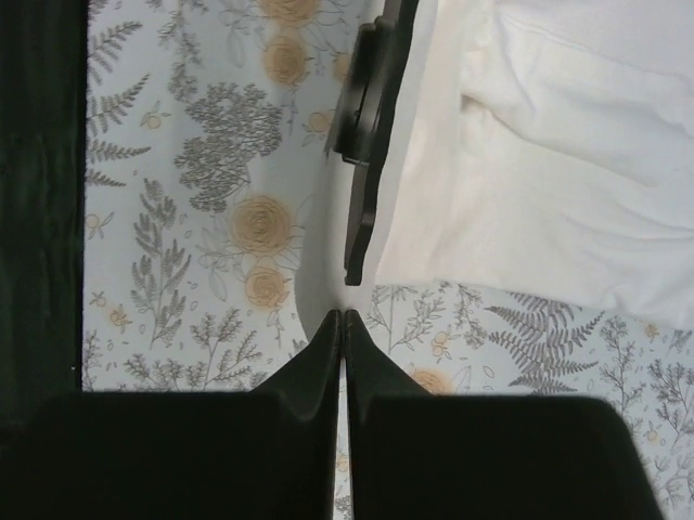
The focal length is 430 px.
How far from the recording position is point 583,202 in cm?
31.6

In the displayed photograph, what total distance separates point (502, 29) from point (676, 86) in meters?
0.14

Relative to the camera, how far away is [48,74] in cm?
24.9

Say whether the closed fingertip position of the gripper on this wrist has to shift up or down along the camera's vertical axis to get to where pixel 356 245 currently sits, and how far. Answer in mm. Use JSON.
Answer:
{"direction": "up", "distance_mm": 26}

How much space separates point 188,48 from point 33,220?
0.14m

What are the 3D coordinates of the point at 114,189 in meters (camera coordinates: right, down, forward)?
(-0.146, -0.047, 0.264)

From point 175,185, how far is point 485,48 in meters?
0.23

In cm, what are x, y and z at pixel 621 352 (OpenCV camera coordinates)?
(22.3, 7.1, 34.3)

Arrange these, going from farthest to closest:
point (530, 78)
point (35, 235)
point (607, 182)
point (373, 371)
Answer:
point (607, 182)
point (530, 78)
point (35, 235)
point (373, 371)

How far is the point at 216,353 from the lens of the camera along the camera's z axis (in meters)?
0.29

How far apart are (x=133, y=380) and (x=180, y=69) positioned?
204mm

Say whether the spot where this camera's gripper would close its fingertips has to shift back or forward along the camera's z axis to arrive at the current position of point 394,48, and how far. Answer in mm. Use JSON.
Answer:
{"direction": "back", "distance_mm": 21}

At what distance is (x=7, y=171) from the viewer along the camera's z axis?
25.4cm

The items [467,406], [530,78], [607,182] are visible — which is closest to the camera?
[467,406]

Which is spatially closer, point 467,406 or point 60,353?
point 467,406

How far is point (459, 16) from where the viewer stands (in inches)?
10.59

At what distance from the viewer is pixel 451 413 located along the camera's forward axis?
0.03m

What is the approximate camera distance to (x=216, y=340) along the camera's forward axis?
0.29 metres

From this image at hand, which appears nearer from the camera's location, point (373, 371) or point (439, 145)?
point (373, 371)

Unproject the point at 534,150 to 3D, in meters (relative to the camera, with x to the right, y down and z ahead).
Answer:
(0.133, -0.082, 0.303)

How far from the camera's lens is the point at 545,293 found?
0.32 m

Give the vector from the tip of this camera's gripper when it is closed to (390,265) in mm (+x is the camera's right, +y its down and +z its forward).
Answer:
(31, -18, 138)

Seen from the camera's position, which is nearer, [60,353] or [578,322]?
[60,353]

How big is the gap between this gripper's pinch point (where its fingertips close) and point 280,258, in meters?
0.15

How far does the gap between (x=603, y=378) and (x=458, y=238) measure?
0.576 feet

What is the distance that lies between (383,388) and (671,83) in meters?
0.36

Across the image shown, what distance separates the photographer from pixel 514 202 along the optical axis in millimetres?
307
